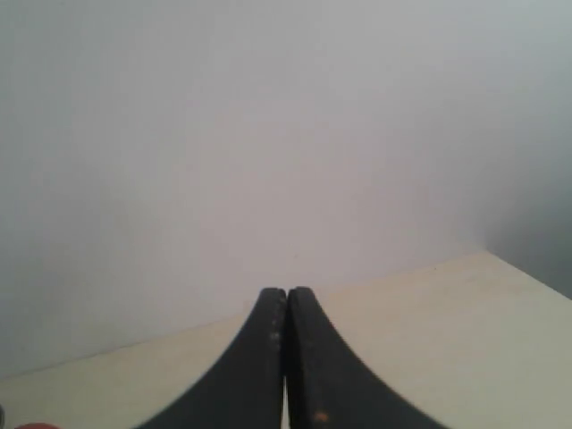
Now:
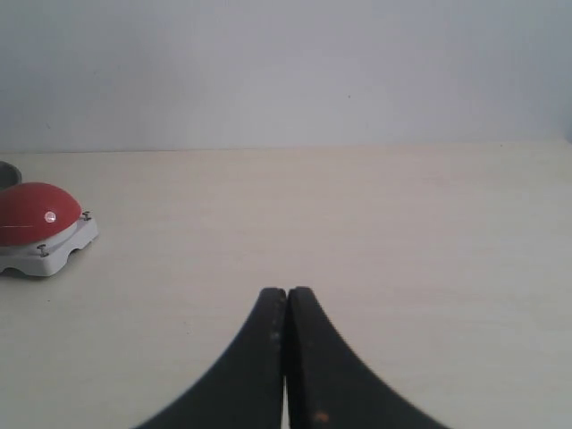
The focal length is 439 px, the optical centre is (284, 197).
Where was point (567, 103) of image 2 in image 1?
[483, 227]
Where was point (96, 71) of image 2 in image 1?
[74, 293]
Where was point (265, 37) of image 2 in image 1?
[221, 231]
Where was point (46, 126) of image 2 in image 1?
[30, 352]
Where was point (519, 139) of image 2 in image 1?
[456, 264]
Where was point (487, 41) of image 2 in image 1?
[401, 196]
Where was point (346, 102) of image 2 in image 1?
[301, 266]
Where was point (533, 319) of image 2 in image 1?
out of view
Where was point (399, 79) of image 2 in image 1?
[341, 239]
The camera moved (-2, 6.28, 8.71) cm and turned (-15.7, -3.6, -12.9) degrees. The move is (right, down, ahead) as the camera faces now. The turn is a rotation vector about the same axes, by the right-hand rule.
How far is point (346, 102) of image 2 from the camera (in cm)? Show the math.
In image 1: (301, 266)
Lens distortion: small
Corrected for the turn = (301, 266) rotated by (15.7, 3.6, 12.9) degrees = (326, 151)
Parallax in y = 151 − 102 = 49 px
Pixels from centre = 151 − 197 = -46 px
Depth = (focal length × move down − pixels from centre × move ahead) / parallax = (439 × 6.28 − (-46) × 8.71) / 49 = (2756.92 − (-400.66)) / 49 = 3157.58 / 49 = 64.4 cm
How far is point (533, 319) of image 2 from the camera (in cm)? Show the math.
In image 1: out of view, so can't triangulate
Estimated depth ≈ 36.2 cm
